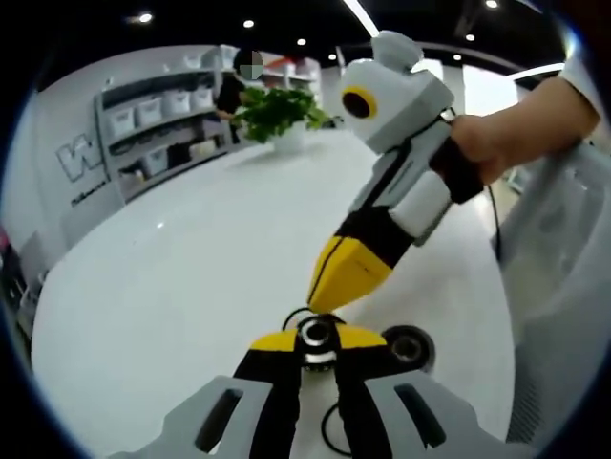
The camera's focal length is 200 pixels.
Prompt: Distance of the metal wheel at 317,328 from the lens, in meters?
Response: 0.119 meters

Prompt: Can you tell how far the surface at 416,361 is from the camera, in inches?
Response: 3.6 inches

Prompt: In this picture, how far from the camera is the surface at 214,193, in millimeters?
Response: 461 millimeters

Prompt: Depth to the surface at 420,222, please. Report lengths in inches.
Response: 3.4 inches

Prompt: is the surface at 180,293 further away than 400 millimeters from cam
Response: nope

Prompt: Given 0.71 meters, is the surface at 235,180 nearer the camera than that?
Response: yep

